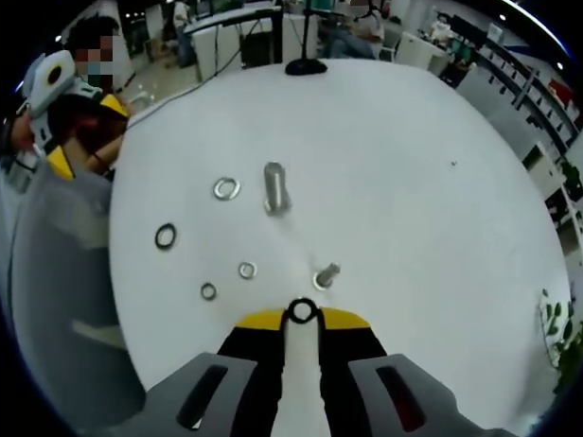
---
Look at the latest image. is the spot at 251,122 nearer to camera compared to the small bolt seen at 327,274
no
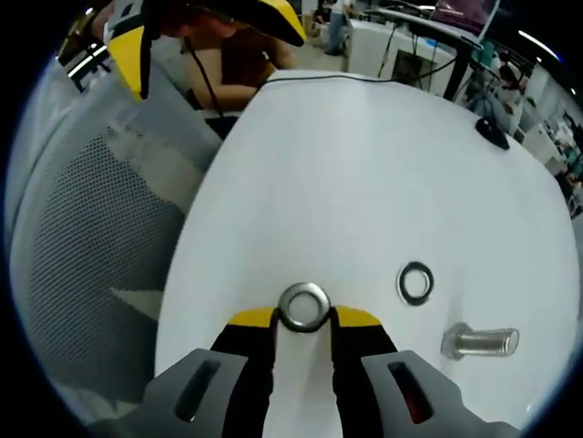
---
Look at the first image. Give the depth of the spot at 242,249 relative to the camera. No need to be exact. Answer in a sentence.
The distance from the camera to the spot at 242,249 is 21 centimeters.
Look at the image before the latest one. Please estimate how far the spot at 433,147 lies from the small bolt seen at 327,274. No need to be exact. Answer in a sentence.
The direct distance between the spot at 433,147 and the small bolt seen at 327,274 works out to 34 centimeters.
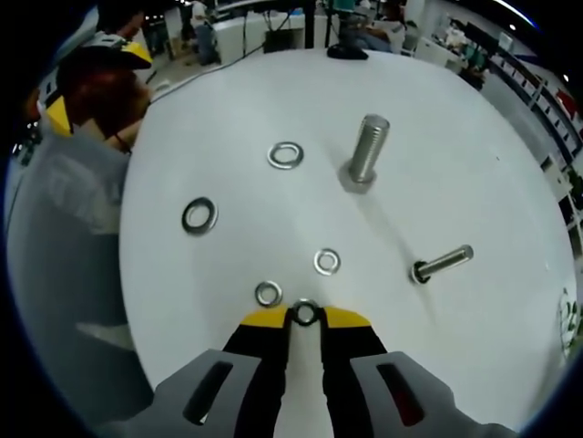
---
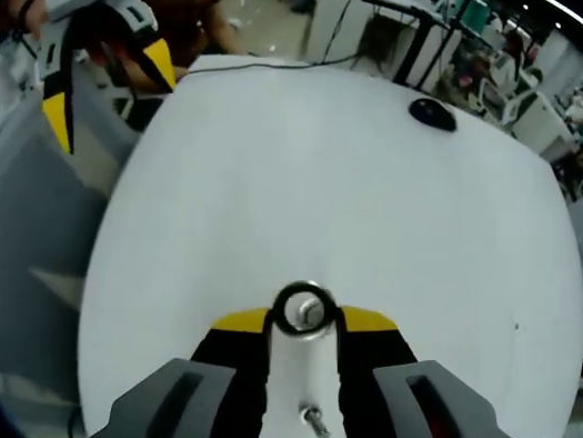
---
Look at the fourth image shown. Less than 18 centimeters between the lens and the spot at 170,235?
no
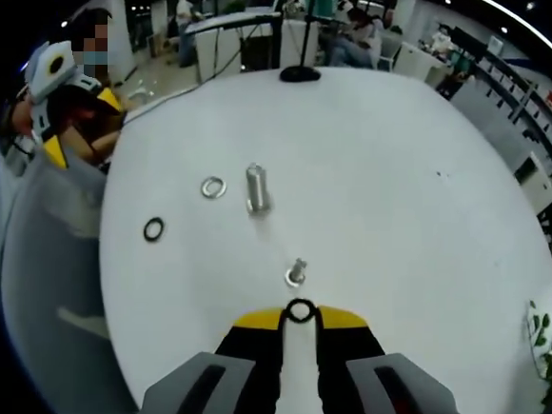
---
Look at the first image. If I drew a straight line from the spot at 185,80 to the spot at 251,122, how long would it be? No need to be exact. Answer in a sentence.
The real-world distance between the spot at 185,80 and the spot at 251,122 is approximately 273 centimeters.
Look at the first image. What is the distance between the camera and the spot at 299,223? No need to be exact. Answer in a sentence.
As far as I can tell, the spot at 299,223 is 22 centimeters from the camera.
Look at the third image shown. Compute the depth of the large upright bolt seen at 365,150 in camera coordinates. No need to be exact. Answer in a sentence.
The distance from the camera to the large upright bolt seen at 365,150 is 12 centimeters.
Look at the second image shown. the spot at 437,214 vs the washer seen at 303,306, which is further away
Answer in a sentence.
Measured from the camera, the farther of the spot at 437,214 and the washer seen at 303,306 is the spot at 437,214.
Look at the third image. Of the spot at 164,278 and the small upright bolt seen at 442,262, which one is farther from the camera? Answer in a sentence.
Between the small upright bolt seen at 442,262 and the spot at 164,278, the object deeper in the scene is the spot at 164,278.
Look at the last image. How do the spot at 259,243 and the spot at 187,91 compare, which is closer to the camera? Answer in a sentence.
Between the spot at 259,243 and the spot at 187,91, the one more in the foreground is the spot at 259,243.
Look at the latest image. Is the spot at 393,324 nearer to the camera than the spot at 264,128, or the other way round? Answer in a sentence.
Looking at the spot at 264,128 and the spot at 393,324, what sits nearer the lens is the spot at 393,324.
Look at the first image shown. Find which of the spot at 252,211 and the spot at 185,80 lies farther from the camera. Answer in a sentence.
When the spot at 252,211 and the spot at 185,80 are compared by camera distance, the farther is the spot at 185,80.
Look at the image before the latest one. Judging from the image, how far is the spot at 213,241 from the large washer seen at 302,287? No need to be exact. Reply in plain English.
Straight-line distance, the spot at 213,241 to the large washer seen at 302,287: 13 centimeters.
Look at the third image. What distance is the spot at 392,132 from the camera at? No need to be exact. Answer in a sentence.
The estimated depth of the spot at 392,132 from the camera is 20 centimeters.
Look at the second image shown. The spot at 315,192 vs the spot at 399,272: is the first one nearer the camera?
no
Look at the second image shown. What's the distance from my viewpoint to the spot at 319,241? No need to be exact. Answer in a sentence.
The spot at 319,241 sits 15 centimeters from the camera.
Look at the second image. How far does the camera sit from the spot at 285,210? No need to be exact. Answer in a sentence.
The distance between the camera and the spot at 285,210 comes out to 16 centimeters.
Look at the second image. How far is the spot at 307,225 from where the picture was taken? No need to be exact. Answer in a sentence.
The camera is separated from the spot at 307,225 by 15 centimeters.
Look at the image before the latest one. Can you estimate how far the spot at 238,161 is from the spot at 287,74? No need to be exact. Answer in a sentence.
A string stretched from the spot at 287,74 to the spot at 238,161 would measure 21 centimeters.
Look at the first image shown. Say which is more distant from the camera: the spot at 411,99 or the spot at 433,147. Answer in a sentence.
Between the spot at 411,99 and the spot at 433,147, the object deeper in the scene is the spot at 411,99.
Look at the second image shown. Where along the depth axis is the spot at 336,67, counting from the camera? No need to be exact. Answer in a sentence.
The spot at 336,67 appears at a camera distance of 195 centimeters.
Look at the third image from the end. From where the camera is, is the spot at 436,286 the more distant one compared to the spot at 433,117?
no
